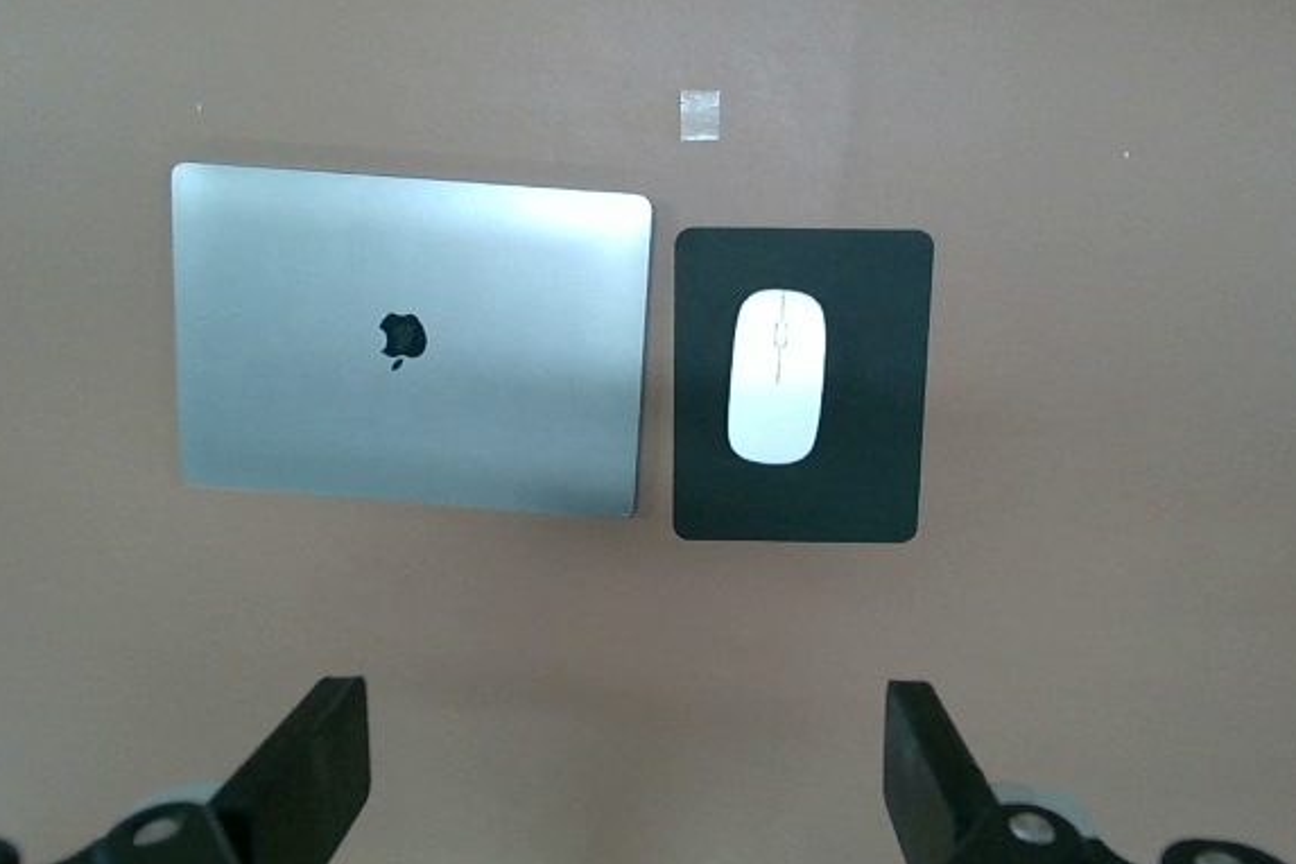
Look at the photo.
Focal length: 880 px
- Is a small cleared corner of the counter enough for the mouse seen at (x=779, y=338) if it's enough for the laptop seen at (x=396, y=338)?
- yes
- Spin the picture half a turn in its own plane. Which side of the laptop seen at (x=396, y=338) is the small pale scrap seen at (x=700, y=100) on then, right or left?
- left
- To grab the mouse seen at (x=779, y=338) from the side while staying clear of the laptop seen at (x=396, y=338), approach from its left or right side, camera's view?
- right
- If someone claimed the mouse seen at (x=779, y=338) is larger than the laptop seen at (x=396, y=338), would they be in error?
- yes
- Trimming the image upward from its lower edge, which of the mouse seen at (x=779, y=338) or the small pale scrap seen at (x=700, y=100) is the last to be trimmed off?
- the small pale scrap
